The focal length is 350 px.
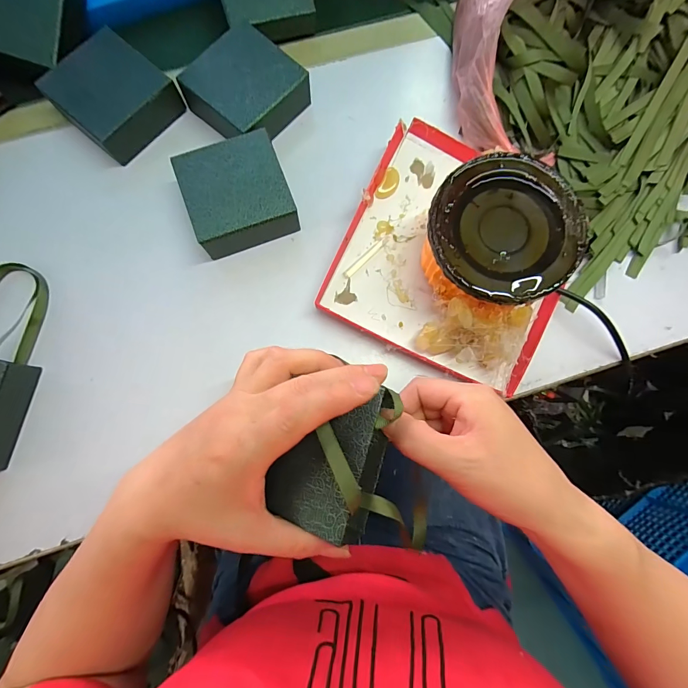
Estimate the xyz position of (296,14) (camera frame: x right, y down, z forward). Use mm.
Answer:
(-49, -338, 358)

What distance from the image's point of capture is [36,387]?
30.8 cm

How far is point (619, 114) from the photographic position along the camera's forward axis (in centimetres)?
35.2

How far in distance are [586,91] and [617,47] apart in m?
0.05

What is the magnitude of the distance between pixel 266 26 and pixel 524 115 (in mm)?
275

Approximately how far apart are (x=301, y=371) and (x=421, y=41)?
0.41 m

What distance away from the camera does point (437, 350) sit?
1.024ft

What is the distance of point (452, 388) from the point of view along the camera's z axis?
8.86 inches

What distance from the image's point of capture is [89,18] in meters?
0.37

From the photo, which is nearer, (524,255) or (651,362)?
(524,255)

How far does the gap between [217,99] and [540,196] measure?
0.29m

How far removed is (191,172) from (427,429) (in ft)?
0.98

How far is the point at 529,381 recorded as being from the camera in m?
0.33

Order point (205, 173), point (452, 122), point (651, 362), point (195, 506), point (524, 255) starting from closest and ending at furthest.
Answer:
point (195, 506)
point (524, 255)
point (205, 173)
point (452, 122)
point (651, 362)

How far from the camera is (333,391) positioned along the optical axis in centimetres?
17.5

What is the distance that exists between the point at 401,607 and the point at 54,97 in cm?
53.3

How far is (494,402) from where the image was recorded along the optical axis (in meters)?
0.21

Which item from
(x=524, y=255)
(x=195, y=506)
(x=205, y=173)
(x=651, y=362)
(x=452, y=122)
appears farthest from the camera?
(x=651, y=362)

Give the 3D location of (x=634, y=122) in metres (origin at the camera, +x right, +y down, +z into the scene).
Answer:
(0.292, -0.222, 0.349)

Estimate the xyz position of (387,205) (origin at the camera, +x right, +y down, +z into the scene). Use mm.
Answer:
(41, -133, 335)

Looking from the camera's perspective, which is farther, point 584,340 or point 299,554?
point 584,340

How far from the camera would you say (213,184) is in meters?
0.31

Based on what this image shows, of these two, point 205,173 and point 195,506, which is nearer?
point 195,506
